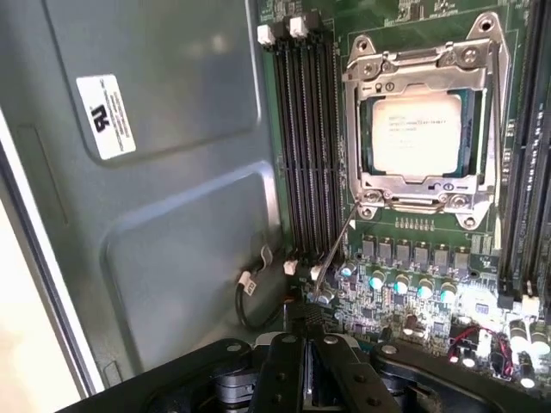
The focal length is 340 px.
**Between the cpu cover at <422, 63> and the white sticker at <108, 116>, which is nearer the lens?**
the white sticker

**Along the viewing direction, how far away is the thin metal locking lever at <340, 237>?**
Close to 8.6 inches.

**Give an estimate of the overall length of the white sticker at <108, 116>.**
About 1.2 inches, I think.

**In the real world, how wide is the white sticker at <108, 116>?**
Close to 0.6 inches.

